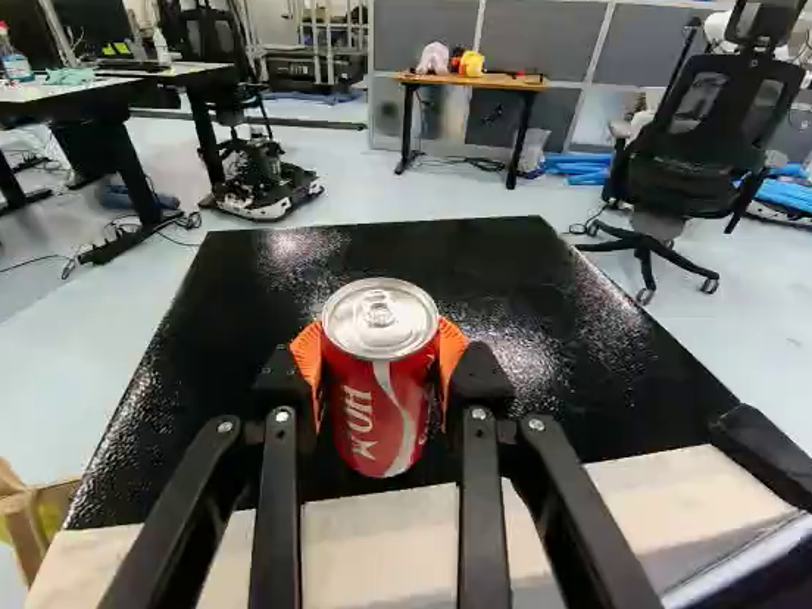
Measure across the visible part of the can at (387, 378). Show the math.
Actual size ≈ 4.6 cm
Edge pixels: (328, 378), (428, 378)
Size in pixels = 428 - 328 = 100 px
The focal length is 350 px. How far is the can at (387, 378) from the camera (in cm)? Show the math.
Depth = focal length * actual size / size in pixels = 350 * 4.6 / 100 = 16.1 cm
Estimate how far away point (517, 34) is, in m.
2.530
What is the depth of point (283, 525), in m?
0.091
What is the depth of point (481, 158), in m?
3.056
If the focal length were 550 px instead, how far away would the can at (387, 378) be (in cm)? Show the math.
Depth = focal length * actual size / size in pixels = 550 * 4.6 / 100 = 25.3 cm
